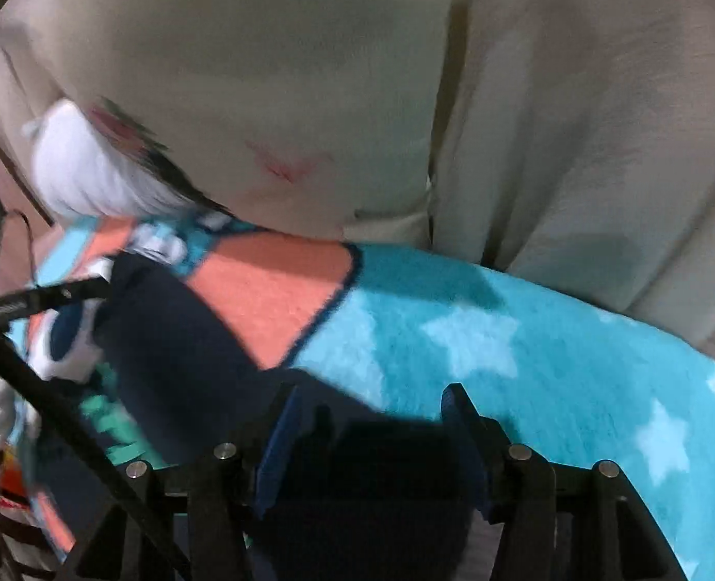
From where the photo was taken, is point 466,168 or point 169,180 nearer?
point 466,168

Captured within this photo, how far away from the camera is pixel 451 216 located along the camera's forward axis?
0.20m

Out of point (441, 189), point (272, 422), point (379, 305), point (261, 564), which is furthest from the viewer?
point (379, 305)

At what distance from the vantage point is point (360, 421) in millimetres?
165

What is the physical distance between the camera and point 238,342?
0.21m

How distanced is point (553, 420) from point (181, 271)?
1.026 feet

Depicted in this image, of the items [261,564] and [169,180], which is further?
[169,180]

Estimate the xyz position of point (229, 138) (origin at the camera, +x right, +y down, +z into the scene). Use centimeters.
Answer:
(-6.3, -7.5, 13.4)

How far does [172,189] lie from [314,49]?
0.24m

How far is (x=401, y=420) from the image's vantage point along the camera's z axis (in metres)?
0.16

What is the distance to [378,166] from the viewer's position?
150 mm

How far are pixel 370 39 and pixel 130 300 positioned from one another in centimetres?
28.0

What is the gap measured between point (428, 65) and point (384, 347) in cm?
15.3

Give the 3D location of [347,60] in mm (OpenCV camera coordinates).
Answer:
(-5, -83, 92)

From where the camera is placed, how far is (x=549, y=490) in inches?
2.09

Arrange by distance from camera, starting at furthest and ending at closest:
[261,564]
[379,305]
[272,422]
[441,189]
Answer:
1. [379,305]
2. [441,189]
3. [261,564]
4. [272,422]

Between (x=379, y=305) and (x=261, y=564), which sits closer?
(x=261, y=564)

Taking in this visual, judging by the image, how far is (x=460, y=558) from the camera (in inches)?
4.28

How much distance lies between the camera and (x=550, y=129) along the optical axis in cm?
12.1

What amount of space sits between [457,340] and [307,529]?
14.0cm

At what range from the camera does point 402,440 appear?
155 millimetres

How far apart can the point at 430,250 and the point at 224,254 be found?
17.4cm

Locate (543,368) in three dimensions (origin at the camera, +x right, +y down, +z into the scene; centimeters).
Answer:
(11.3, 4.6, 16.4)
